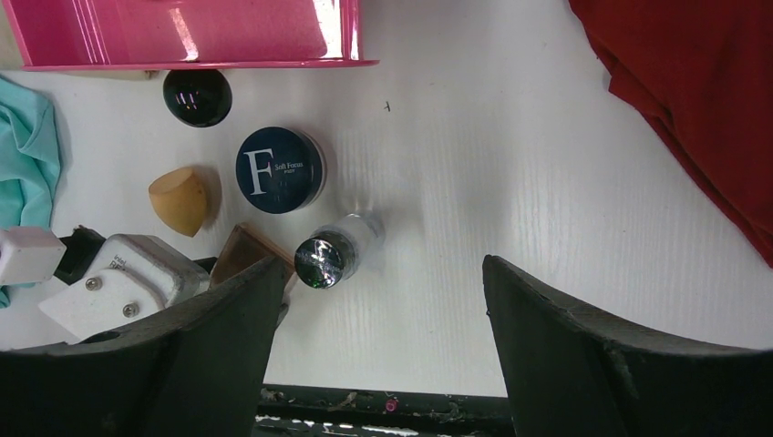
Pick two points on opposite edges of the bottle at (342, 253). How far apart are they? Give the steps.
Real size ≈ 3.2 cm
Opposite edges: (319, 228), (356, 268)
Apparent size = √((356 - 319)² + (268 - 228)²) = 54 px
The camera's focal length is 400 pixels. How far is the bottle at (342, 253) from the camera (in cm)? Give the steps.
Distance from the camera = focal length · real size / apparent size = 400 · 3.2 / 54 = 23.7 cm
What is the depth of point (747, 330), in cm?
25.3
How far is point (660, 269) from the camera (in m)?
0.259
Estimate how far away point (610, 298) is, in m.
0.270
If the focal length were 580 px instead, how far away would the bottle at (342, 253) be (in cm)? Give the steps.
Distance from the camera = focal length · real size / apparent size = 580 · 3.2 / 54 = 34.4 cm
